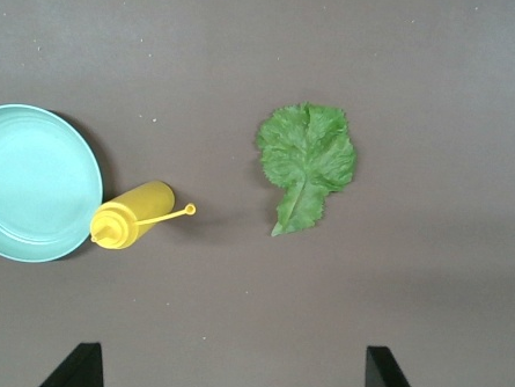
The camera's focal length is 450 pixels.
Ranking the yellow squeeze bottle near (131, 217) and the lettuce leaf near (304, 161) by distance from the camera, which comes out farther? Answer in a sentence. Of the yellow squeeze bottle near (131, 217) and the lettuce leaf near (304, 161), the one sitting further away is the lettuce leaf.
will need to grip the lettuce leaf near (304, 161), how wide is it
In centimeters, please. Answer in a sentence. The real-world width of the lettuce leaf near (304, 161) is close to 11.0 cm.
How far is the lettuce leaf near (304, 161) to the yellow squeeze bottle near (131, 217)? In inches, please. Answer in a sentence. The distance separating the lettuce leaf near (304, 161) and the yellow squeeze bottle near (131, 217) is roughly 8.4 in.
